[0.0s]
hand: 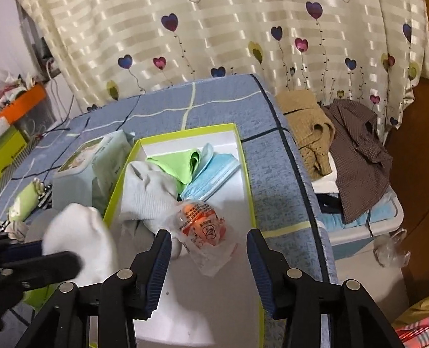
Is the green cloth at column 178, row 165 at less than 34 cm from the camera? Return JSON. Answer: {"value": true}
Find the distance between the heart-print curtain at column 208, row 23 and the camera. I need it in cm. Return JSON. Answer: {"value_cm": 46.9}
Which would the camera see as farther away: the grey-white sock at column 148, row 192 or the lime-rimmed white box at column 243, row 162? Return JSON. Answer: {"value": "lime-rimmed white box"}
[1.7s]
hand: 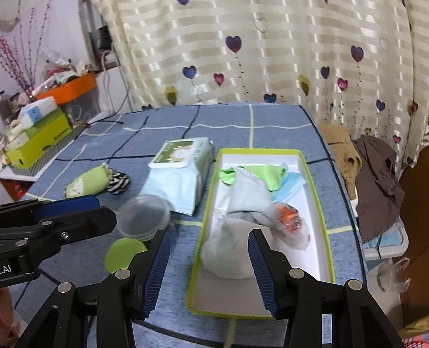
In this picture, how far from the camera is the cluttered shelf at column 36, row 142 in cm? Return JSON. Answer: {"value_cm": 52.1}
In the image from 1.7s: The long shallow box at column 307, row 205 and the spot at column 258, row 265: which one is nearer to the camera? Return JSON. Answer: {"value": "spot at column 258, row 265"}
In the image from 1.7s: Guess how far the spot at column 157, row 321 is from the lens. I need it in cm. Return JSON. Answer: {"value_cm": 18.0}
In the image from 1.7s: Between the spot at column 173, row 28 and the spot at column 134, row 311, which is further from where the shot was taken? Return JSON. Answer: {"value": "spot at column 173, row 28"}
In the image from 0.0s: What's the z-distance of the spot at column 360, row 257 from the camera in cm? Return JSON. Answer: {"value_cm": 70.7}
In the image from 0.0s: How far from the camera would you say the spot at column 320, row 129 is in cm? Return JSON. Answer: {"value_cm": 41.7}
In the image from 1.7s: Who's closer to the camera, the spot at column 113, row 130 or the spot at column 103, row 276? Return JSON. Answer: {"value": "spot at column 103, row 276"}
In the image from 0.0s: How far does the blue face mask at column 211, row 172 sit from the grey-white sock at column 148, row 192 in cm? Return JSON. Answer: {"value_cm": 7.9}
